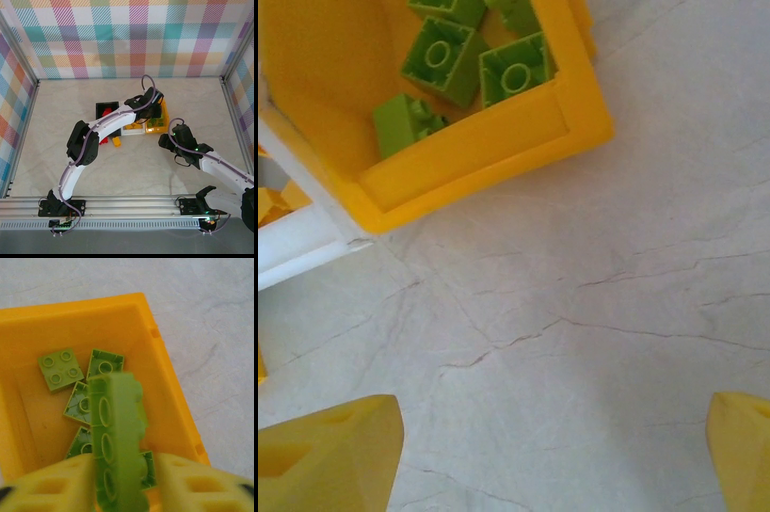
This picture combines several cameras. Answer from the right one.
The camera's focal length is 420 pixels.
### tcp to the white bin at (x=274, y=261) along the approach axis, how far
That'd be 11.7 cm.

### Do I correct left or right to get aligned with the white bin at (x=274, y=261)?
I'd say left.

